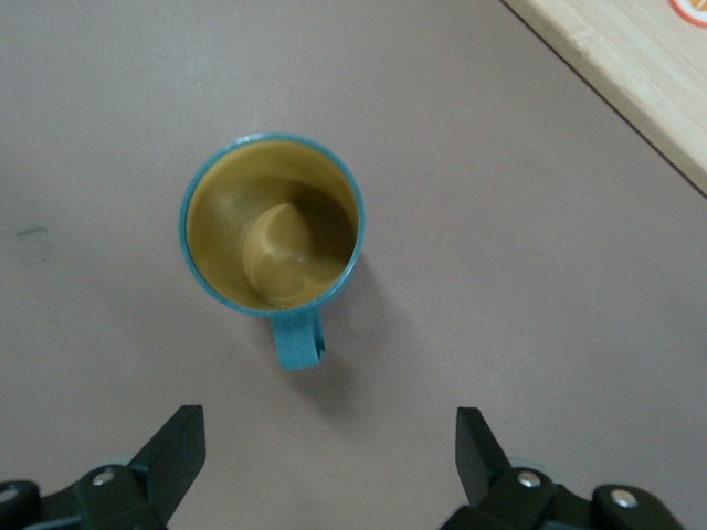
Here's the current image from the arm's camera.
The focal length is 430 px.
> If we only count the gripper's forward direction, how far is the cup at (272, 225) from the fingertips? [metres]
about 0.124 meters
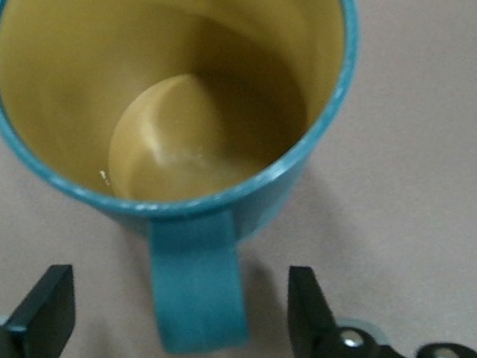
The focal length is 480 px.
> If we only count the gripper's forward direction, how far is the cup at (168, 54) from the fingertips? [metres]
about 0.029 meters
